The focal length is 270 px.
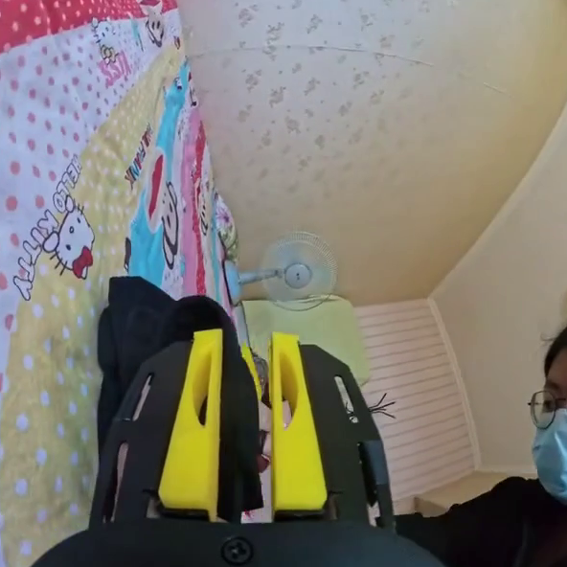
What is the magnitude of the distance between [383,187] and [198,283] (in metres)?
1.575

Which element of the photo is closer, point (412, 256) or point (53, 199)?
point (53, 199)

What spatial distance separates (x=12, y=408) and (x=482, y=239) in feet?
10.853

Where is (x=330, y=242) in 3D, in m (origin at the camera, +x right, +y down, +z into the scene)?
(0.379, -0.330, 2.174)

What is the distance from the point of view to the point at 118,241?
249mm

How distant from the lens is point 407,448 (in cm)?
250.4

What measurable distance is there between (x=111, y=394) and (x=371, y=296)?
3.238 metres

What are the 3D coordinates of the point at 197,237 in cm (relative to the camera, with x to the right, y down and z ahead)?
(-26.2, -15.2, 82.2)

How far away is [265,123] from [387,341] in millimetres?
2760

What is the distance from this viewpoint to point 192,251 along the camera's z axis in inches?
26.36

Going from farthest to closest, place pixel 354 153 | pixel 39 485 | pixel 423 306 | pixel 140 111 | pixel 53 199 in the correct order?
pixel 423 306
pixel 354 153
pixel 140 111
pixel 53 199
pixel 39 485

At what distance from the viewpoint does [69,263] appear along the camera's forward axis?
153 millimetres

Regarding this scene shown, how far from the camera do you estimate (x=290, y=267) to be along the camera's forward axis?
5.293 ft

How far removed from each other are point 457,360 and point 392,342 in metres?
0.956

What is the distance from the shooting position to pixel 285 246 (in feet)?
5.203

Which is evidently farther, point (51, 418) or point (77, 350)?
point (77, 350)

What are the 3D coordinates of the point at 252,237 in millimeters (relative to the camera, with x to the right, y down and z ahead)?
(-215, -335, 1934)

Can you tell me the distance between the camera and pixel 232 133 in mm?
1261

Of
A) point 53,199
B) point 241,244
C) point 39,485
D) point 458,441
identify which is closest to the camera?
point 39,485

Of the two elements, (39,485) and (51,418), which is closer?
(39,485)

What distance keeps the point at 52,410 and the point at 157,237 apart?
0.321m

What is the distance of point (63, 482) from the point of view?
0.087 meters

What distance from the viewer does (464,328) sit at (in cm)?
290.4
